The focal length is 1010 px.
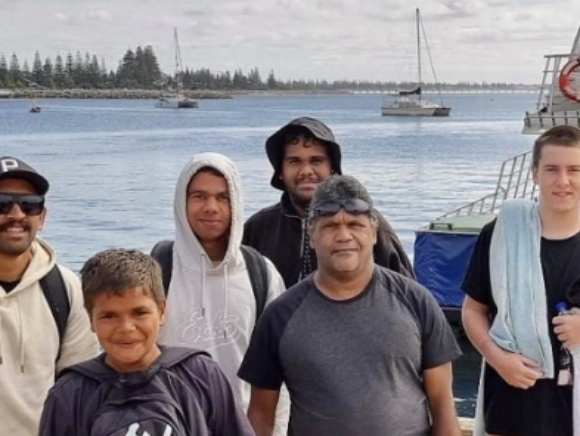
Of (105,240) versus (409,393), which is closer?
(409,393)

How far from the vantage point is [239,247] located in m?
3.15

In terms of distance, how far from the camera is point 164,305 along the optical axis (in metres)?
2.60

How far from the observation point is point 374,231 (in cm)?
274

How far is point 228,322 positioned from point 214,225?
30cm

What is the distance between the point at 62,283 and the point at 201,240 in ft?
1.44

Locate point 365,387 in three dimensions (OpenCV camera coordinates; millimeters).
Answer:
(199, 450, 2651)

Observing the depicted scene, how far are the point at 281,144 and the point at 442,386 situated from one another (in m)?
1.12

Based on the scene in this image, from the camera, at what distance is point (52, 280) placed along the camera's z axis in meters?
2.88

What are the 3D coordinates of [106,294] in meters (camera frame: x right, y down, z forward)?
(-0.44, 0.19, 2.49)

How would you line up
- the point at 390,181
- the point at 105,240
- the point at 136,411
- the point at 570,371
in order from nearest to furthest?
the point at 136,411
the point at 570,371
the point at 105,240
the point at 390,181

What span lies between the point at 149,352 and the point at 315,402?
0.48 metres

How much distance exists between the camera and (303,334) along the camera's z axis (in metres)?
2.68

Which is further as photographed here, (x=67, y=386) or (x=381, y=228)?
(x=381, y=228)

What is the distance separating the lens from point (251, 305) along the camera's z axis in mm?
3139

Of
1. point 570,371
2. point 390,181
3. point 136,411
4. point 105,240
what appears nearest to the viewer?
point 136,411

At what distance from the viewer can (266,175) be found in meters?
45.1

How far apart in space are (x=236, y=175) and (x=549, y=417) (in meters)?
1.19

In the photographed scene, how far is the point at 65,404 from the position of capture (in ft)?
8.08

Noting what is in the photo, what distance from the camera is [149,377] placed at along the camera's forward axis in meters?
2.47

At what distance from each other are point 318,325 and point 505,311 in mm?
656

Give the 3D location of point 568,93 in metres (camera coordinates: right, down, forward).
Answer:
(3.52, -1.57, 12.59)

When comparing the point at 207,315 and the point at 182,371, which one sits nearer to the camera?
the point at 182,371
